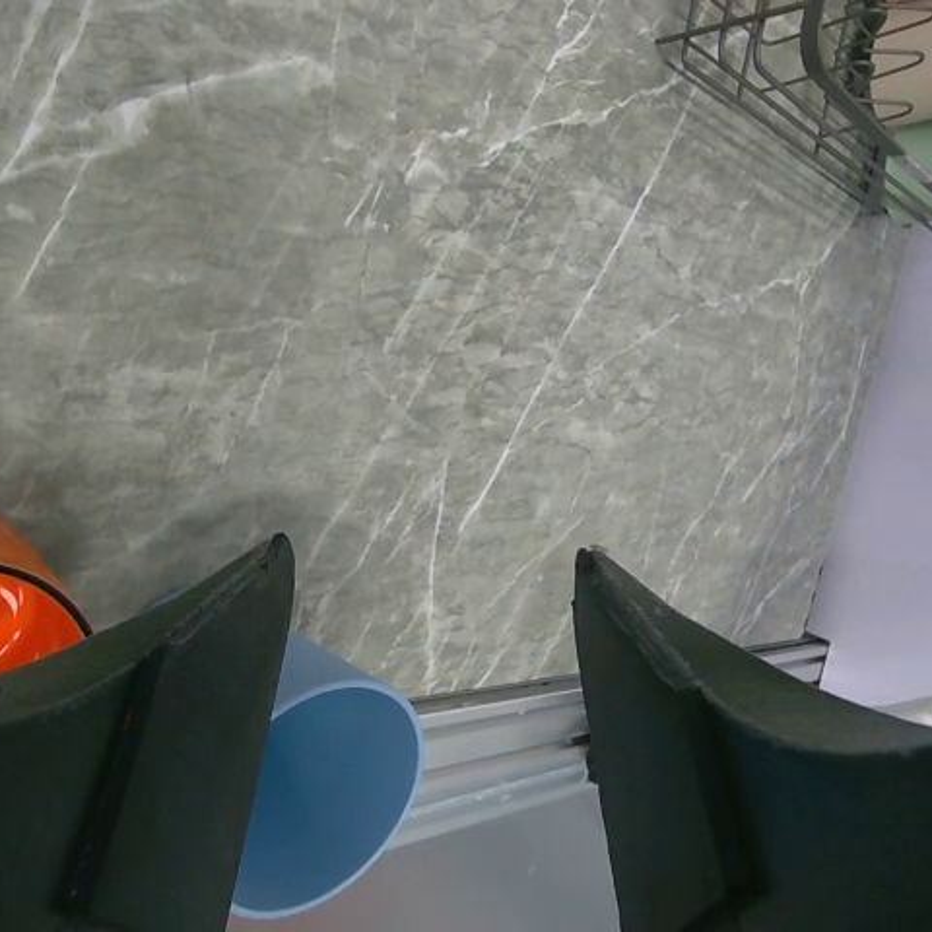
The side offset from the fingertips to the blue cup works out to 4 centimetres to the left.
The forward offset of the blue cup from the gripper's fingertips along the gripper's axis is 2 centimetres.
